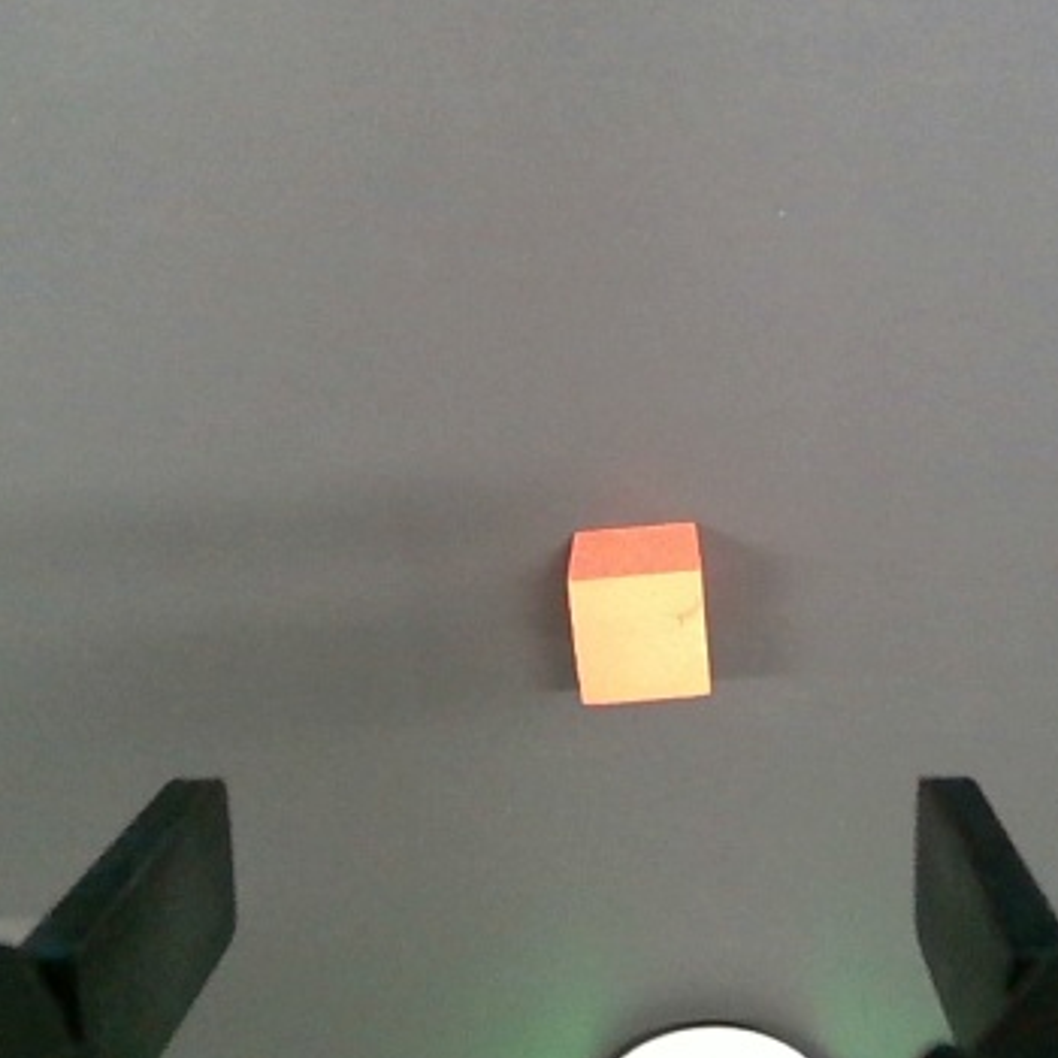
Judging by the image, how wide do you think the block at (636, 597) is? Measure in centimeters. 5.8 cm.
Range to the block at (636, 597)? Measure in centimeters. 52.5 cm.
